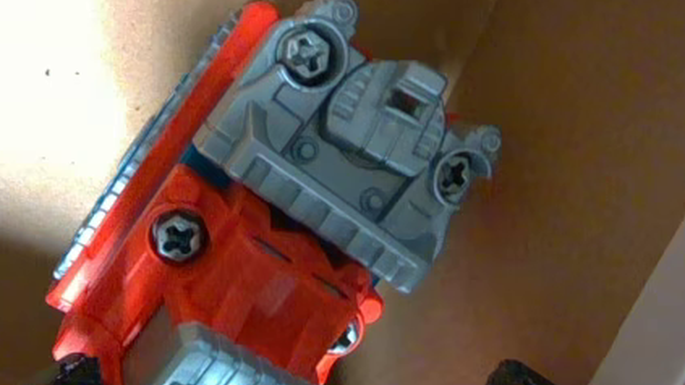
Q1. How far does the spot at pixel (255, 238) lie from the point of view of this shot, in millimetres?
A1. about 91 millimetres

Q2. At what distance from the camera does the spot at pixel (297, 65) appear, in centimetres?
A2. about 9.5 centimetres

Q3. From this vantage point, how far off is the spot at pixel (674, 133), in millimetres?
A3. about 96 millimetres

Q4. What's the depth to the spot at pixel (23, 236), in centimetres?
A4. about 14.2 centimetres

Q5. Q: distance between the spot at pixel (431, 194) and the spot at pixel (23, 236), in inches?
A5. about 4.6 inches

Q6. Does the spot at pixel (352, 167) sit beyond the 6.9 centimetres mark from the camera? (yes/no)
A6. yes

